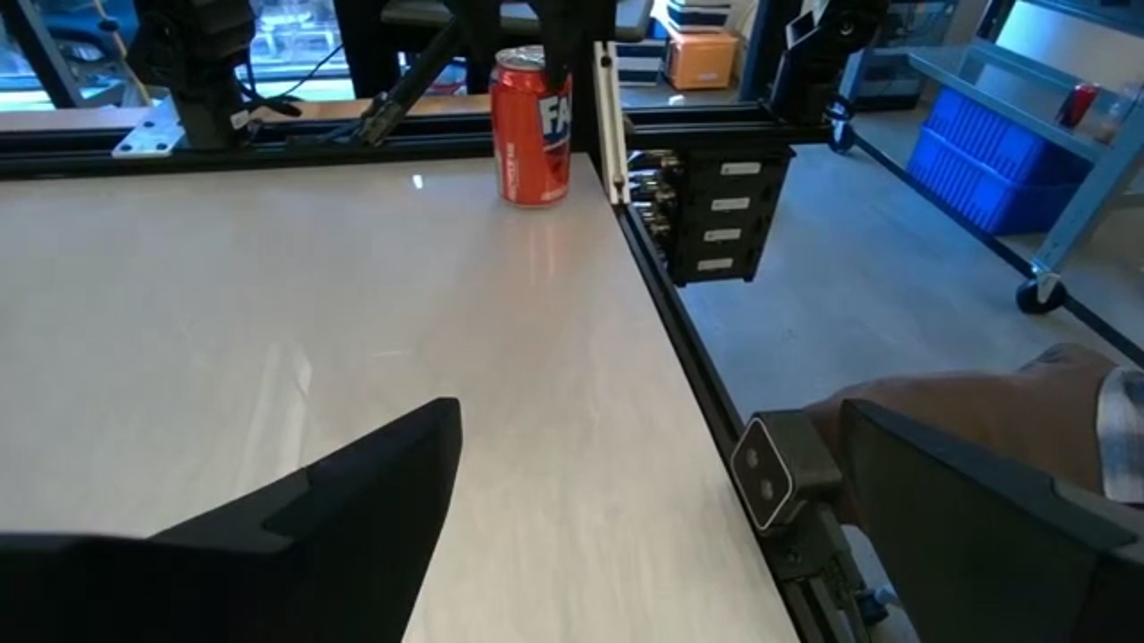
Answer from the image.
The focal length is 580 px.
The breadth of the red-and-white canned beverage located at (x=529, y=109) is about 6.5 cm.
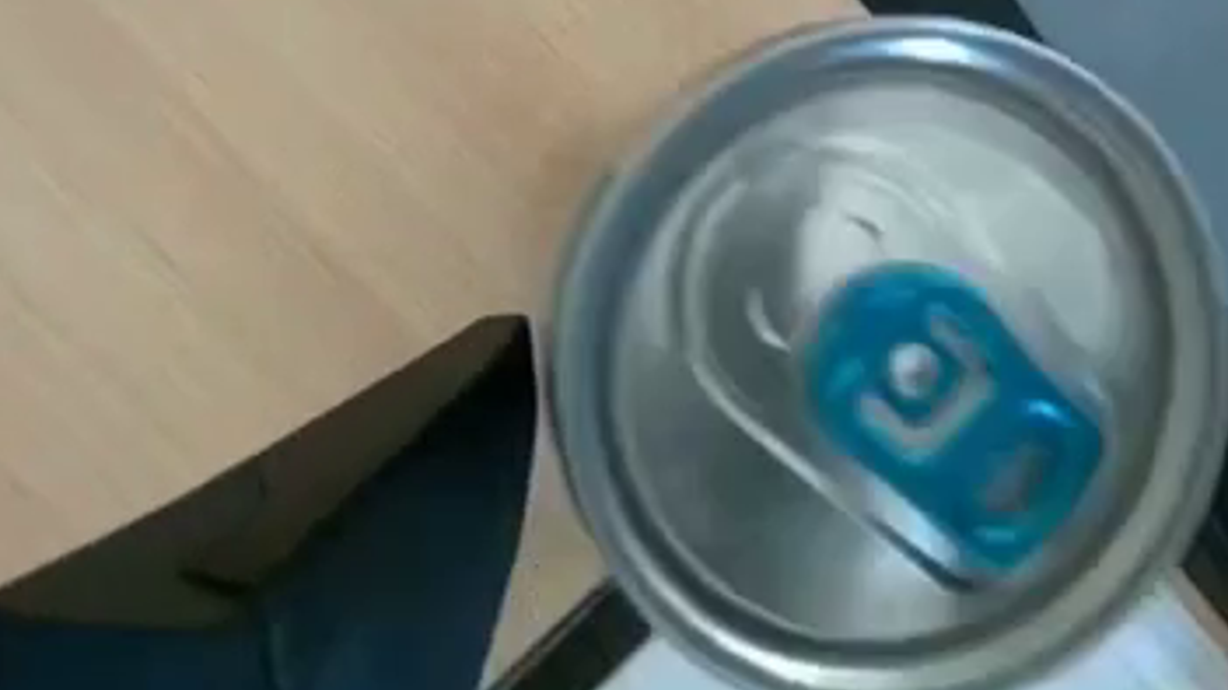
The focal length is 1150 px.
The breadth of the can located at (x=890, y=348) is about 5.9 cm.
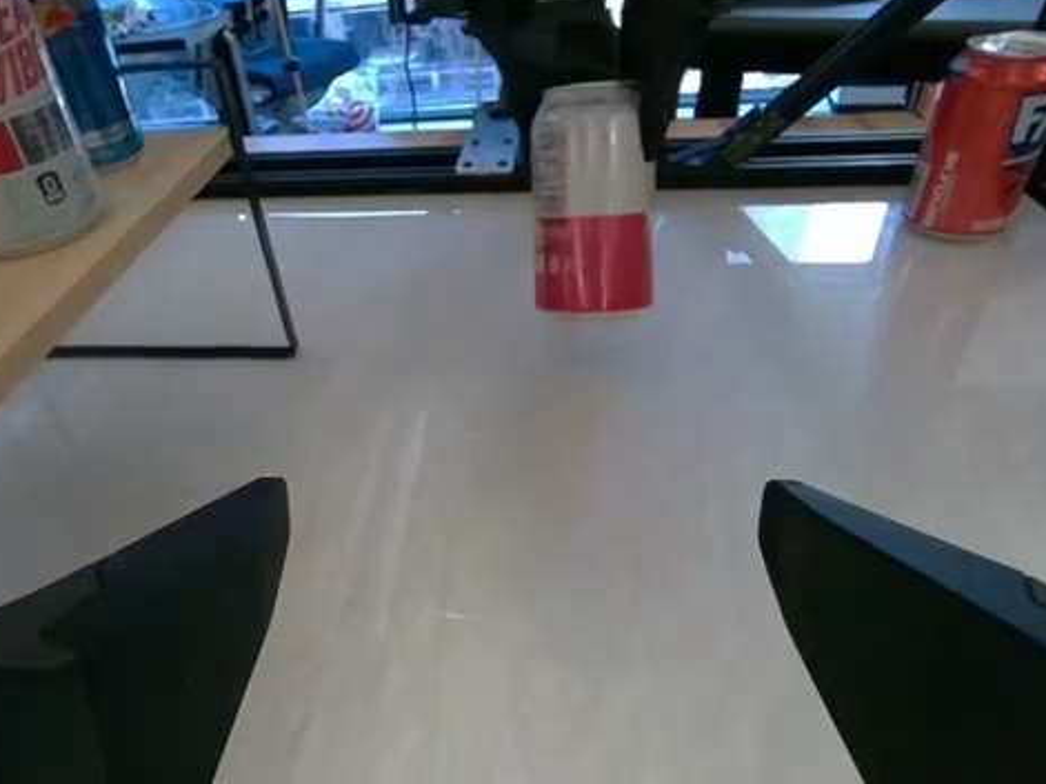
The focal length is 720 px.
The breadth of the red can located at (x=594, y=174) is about 5.7 cm.
